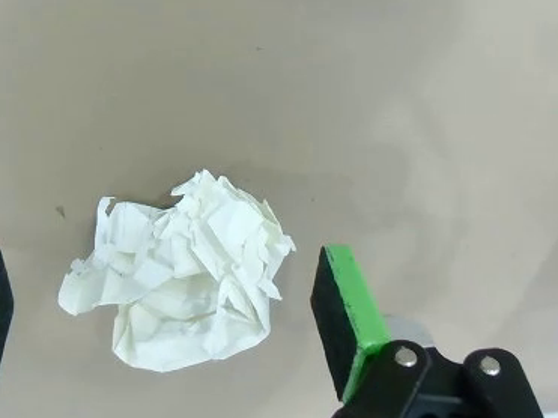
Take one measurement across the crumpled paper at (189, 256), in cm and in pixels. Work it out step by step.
Actual size ≈ 5.9 cm
Edge pixels: (136, 367), (227, 179)
Size in pixels = √((227 − 136)² + (367 − 179)²) = 209 px
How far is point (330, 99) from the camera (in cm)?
14.7
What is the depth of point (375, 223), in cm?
16.8
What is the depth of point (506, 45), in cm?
14.4
